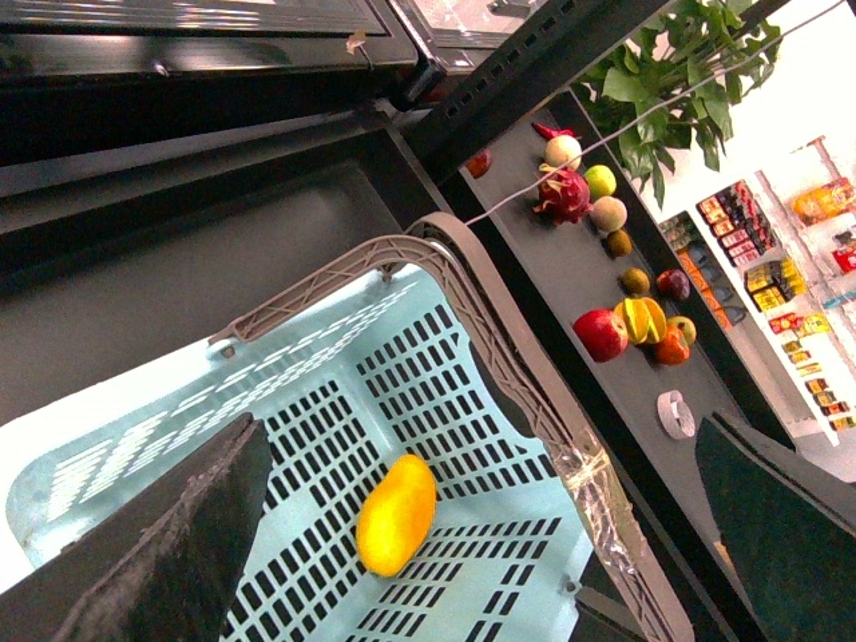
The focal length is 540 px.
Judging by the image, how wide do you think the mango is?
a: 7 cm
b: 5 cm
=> a
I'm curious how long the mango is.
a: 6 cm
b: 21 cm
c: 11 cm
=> c
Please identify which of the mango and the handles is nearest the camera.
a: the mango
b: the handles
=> b
